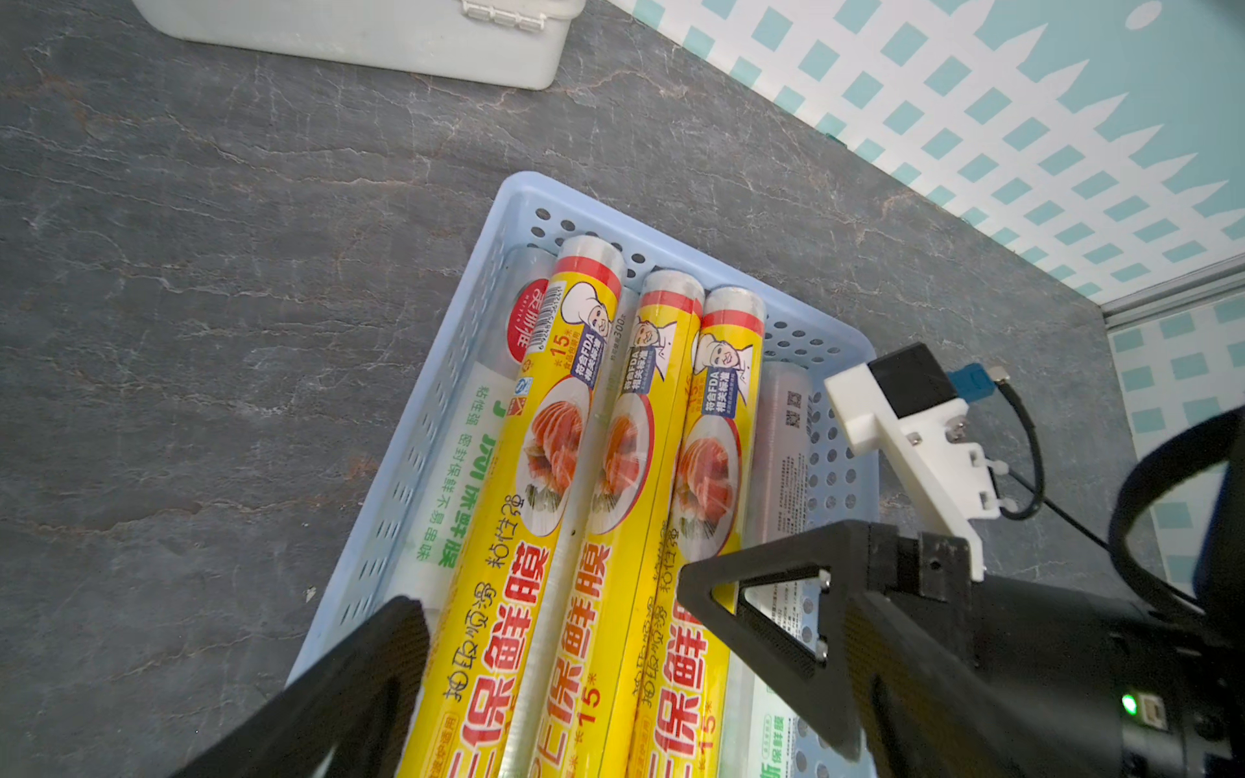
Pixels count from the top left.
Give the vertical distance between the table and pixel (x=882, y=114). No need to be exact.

Its height is 3cm.

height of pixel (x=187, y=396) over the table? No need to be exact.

It's 0cm up.

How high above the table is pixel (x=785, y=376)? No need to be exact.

It's 5cm up.

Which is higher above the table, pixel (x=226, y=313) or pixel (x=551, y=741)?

Pixel (x=551, y=741) is higher.

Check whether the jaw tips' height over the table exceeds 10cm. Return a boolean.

true

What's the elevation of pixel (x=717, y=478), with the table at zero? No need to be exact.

It's 8cm up.

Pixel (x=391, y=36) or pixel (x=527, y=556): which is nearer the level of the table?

Pixel (x=391, y=36) is lower.

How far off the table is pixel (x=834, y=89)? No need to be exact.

It's 2cm up.

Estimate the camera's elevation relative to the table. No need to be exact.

The camera is at 27cm.

